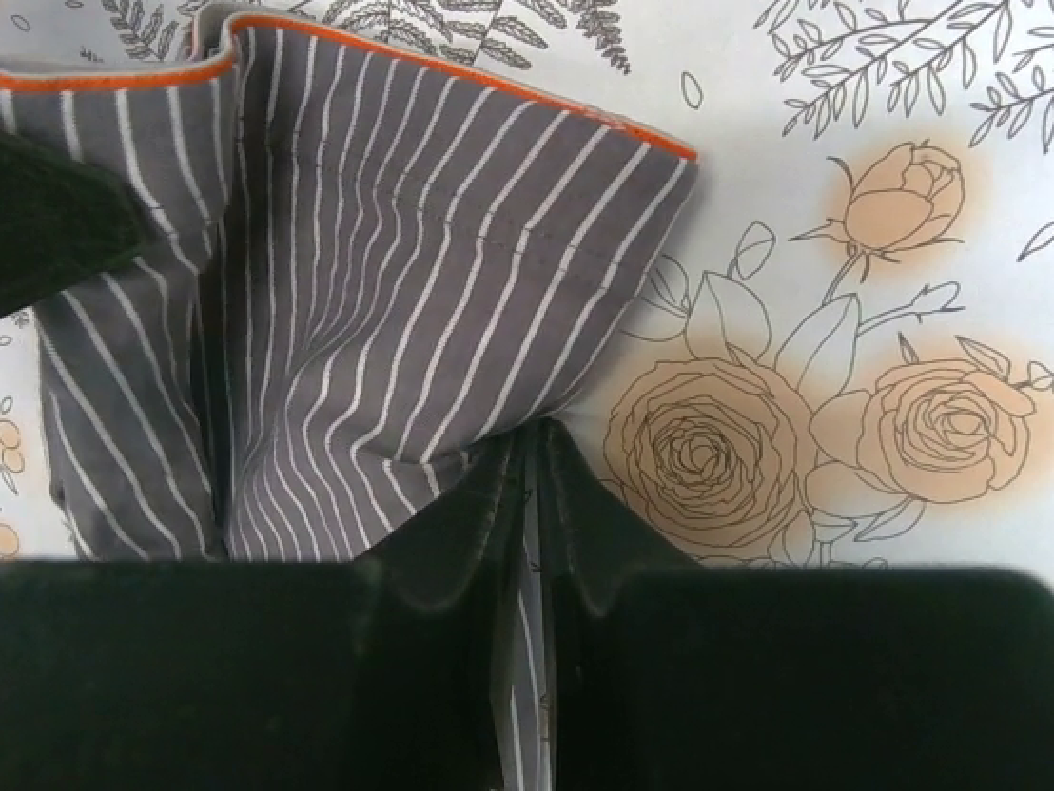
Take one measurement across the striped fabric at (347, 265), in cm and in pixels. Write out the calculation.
Real span ≈ 10.6 cm
Edges: (42, 337), (688, 185)
Apparent span = √((688 - 42)² + (337 - 185)²) = 664 px
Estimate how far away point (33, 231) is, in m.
0.100
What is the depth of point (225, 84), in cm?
11.6
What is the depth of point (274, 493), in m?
0.159
